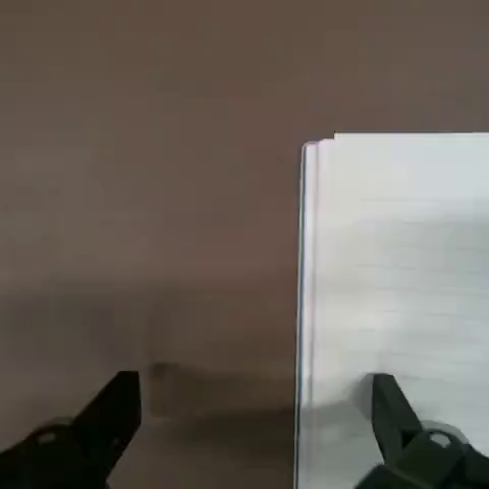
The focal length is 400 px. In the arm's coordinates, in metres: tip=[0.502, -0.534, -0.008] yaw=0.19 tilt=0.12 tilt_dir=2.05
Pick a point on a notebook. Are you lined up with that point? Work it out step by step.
Notebook: pixel (452, 247)
Going straight down, the gripper lands at: (257, 378)
Error right in the image: about 0.070 m
Error up in the image: about 0.052 m
Image right, in the arm's axes = (cos(yaw), sin(yaw)) = (cos(0.19), sin(0.19)) = (0.982, 0.189)
Image up, in the arm's axes = (-sin(yaw), cos(yaw)) = (-0.189, 0.982)
Move = error right * image right + error up * image up = 0.070 * (0.982, 0.189) + 0.052 * (-0.189, 0.982) = (0.059, 0.064) m
Goal = tip + move = (0.502, -0.534) + (0.059, 0.064) = (0.561, -0.470) m
Distance to move = sqrt(0.059^2 + 0.064^2) = 0.087 m
Lined up (within 0.02 m)? 0.087 >= 0.02, so no
